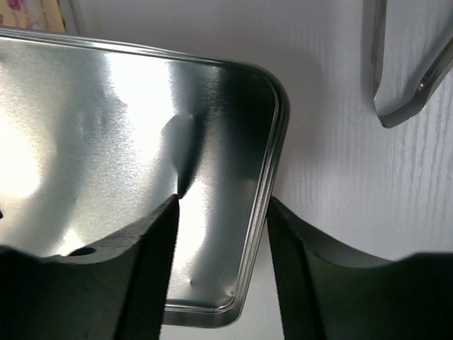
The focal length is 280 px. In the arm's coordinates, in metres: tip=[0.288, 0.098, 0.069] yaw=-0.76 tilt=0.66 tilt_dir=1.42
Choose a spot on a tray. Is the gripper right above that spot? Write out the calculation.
Tray: at (114, 127)
Spot straight below the gripper: (223, 202)
Offset right in the image ~ -0.050 m
Offset up in the image ~ 0.041 m
Image right, in the arm's axes = (cos(yaw), sin(yaw)) = (cos(-0.76), sin(-0.76)) = (0.725, -0.689)
Image up, in the arm's axes = (-sin(yaw), cos(yaw)) = (0.689, 0.725)
Move = offset right * image right + offset up * image up = -0.050 * (0.725, -0.689) + 0.041 * (0.689, 0.725) = (-0.008, 0.064) m
Goal = tip + move = (0.288, 0.098) + (-0.008, 0.064) = (0.280, 0.162) m
Length of the move = sqrt((-0.008)**2 + 0.064**2) = 0.064 m
Lined up (within 0.02 m)? 0.064 >= 0.02, so no
